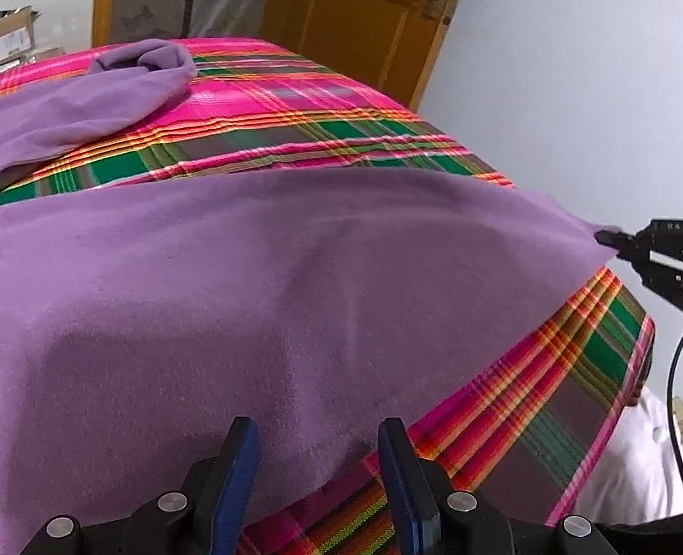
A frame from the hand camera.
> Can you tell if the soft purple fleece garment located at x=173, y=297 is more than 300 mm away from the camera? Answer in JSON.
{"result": false}
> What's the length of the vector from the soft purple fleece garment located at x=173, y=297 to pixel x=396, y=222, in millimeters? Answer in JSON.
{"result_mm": 132}
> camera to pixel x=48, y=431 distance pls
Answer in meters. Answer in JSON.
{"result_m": 0.095}
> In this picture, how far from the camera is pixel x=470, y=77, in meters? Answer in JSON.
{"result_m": 1.182}
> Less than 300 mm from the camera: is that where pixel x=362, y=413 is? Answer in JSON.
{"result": true}
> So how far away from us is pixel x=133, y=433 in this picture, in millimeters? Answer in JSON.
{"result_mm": 107}
